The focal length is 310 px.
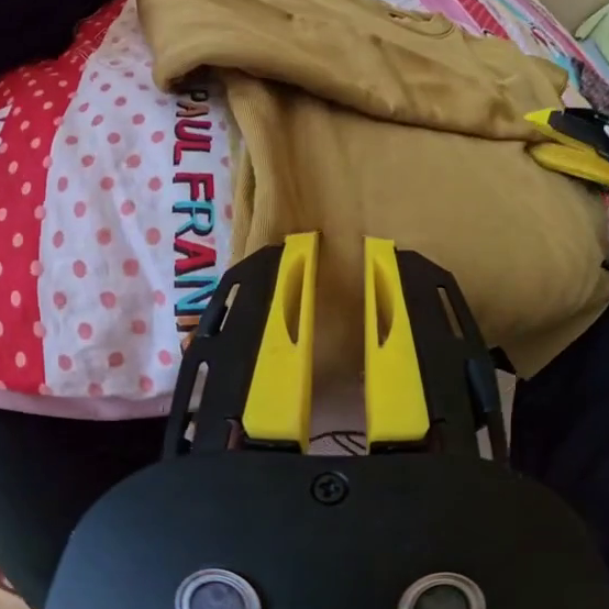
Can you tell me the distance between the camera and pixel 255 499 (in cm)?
5.2

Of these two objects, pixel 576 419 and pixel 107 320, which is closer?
pixel 107 320

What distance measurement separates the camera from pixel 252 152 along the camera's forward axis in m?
0.175

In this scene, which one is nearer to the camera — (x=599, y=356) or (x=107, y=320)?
(x=107, y=320)

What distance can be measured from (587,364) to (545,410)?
92 millimetres

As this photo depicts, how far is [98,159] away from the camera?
161 mm

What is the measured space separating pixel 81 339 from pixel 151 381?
4.7 centimetres

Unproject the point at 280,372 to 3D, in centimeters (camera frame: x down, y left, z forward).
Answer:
(1.7, 0.6, 7.9)

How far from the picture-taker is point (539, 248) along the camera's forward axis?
22.9cm

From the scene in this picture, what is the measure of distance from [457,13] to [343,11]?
1.298 ft

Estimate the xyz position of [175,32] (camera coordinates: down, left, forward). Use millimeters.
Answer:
(-193, 105, 163)

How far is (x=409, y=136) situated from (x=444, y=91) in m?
0.077

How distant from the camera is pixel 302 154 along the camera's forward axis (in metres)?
0.193

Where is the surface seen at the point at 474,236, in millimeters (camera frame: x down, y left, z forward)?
(-49, -131, 213)

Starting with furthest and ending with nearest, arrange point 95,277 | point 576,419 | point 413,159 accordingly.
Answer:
point 576,419, point 413,159, point 95,277

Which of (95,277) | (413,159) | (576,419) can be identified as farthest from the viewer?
(576,419)

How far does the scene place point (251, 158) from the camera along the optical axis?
17.6cm

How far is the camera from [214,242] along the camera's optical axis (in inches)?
7.01

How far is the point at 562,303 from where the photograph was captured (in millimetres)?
258

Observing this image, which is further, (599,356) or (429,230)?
(599,356)

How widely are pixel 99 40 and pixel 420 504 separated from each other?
0.378 m

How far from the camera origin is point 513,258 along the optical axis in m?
0.222

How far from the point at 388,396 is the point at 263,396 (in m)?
0.030
